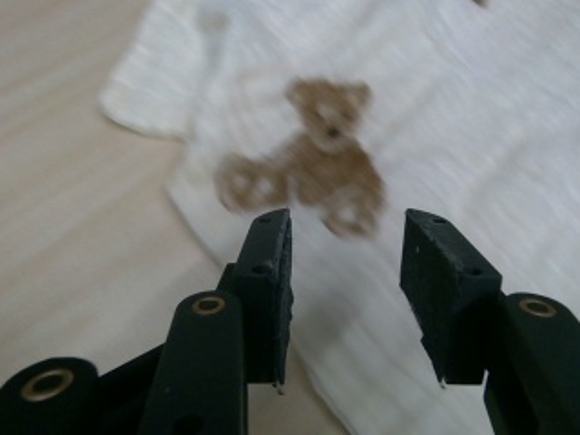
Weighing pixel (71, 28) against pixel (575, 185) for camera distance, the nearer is pixel (575, 185).
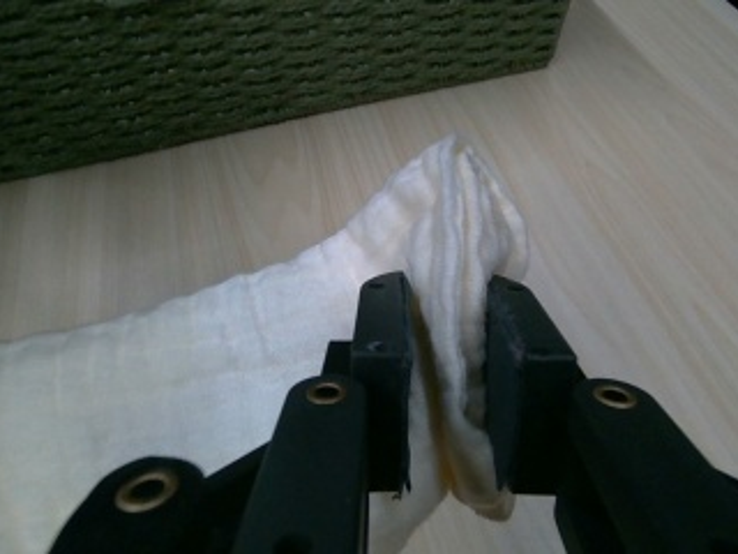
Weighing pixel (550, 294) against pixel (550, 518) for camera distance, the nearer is pixel (550, 518).
